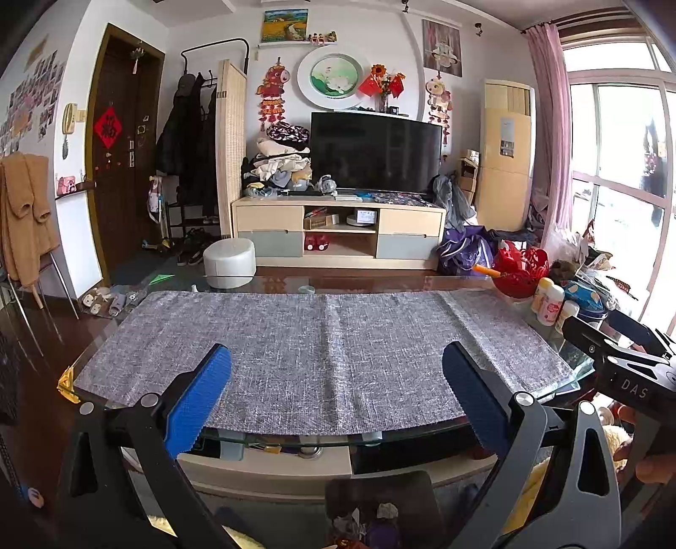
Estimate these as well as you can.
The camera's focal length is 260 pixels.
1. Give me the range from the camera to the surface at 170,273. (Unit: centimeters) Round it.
161 centimeters
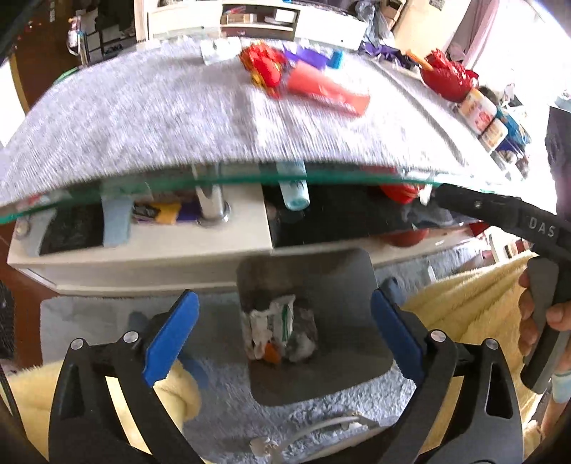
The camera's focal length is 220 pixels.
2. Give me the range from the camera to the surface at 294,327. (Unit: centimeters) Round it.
42 centimeters
